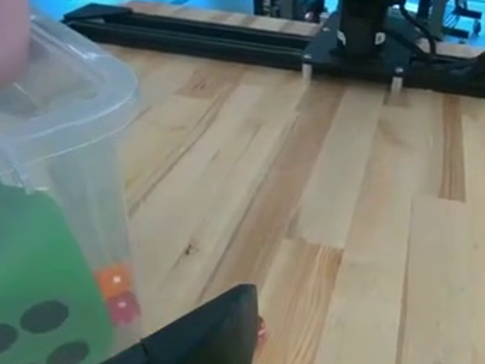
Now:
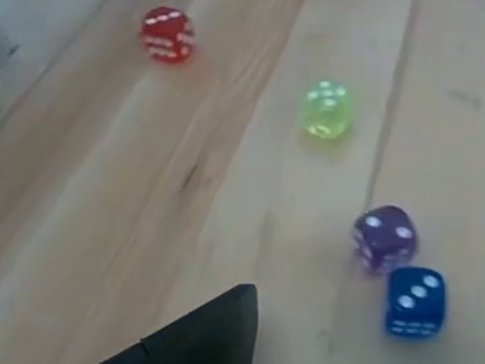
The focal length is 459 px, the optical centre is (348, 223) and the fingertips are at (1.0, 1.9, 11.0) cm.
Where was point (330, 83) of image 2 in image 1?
out of view
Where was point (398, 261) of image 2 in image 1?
out of view
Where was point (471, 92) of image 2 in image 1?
[447, 362]
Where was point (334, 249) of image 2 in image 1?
out of view
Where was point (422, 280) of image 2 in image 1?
out of view
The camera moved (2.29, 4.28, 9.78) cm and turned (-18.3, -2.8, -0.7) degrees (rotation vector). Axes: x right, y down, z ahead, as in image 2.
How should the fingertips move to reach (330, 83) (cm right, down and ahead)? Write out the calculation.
Same point in image 1: out of view, so can't triangulate
Depth by eye ≈ 14.4 cm
Right of the camera = (x - centre x) · depth / focal length = (330 - 348) · 14.4 / 459 = -0.6 cm
Down from the camera = (y - centre y) · depth / focal length = (83 - 223) · 14.4 / 459 = -4.4 cm
Offset = (right, down, depth) - fingertips = (-0.6, -4.4, 14.4) - (1.0, 1.9, 11.0) = (-1.6, -6.3, 3.4) cm
Between the fingers? no
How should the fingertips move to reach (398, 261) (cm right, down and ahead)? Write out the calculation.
Same point in image 1: out of view, so can't triangulate
Depth by eye ≈ 11.8 cm
Right of the camera = (x - centre x) · depth / focal length = (398 - 348) · 11.8 / 459 = 1.3 cm
Down from the camera = (y - centre y) · depth / focal length = (261 - 223) · 11.8 / 459 = 1.0 cm
Offset = (right, down, depth) - fingertips = (1.3, 1.0, 11.8) - (1.0, 1.9, 11.0) = (0.3, -0.9, 0.8) cm
Between the fingers? maybe
